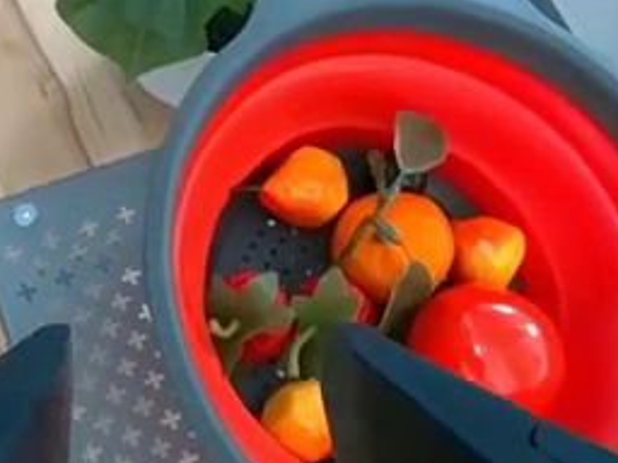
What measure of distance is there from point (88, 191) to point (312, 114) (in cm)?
9.2

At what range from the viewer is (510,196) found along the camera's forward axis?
1.096 feet

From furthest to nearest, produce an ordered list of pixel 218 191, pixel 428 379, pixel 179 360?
pixel 218 191, pixel 179 360, pixel 428 379

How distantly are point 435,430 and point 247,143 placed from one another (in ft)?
0.707

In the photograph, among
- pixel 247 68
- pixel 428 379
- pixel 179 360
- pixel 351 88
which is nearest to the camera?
pixel 428 379

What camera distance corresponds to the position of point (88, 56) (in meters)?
0.474

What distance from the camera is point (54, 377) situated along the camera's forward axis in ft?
0.281

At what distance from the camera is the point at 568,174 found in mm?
323

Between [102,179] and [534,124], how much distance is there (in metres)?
0.167

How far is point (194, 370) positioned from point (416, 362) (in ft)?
0.423

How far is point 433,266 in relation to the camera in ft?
0.999

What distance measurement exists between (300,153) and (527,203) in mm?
92

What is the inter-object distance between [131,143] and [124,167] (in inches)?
6.19

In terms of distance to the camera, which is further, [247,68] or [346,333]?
[247,68]

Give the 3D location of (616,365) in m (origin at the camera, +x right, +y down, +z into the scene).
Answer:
(0.106, 0.047, 0.305)

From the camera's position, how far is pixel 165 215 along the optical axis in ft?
0.742

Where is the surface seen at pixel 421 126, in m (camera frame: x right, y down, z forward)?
(0.040, -0.039, 0.308)

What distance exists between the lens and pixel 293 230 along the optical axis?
1.036 ft

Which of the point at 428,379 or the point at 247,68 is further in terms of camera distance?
the point at 247,68

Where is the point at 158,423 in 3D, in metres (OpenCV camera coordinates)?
(-0.056, 0.071, 0.286)

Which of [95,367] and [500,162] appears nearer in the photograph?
[95,367]

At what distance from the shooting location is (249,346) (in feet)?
0.914

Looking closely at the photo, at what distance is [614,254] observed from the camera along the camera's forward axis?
31.7 centimetres
